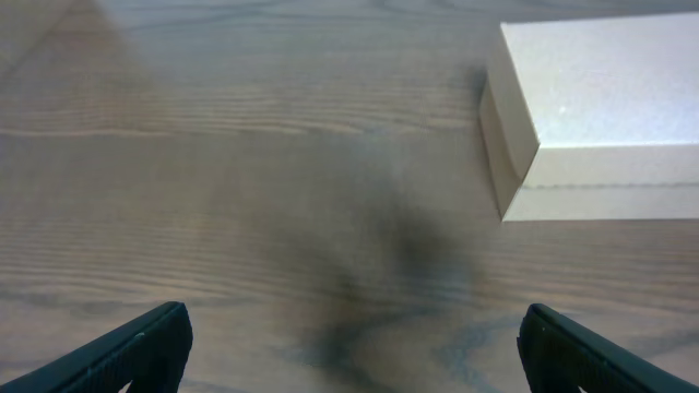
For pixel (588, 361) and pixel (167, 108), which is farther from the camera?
pixel (167, 108)
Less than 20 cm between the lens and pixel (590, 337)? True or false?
true
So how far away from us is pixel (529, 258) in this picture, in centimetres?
28.0 cm
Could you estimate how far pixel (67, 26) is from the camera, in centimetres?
55.6 cm
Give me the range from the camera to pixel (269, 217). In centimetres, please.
32.4 cm
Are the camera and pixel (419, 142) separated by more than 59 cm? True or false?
false
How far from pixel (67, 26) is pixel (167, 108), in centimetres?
31.3 cm
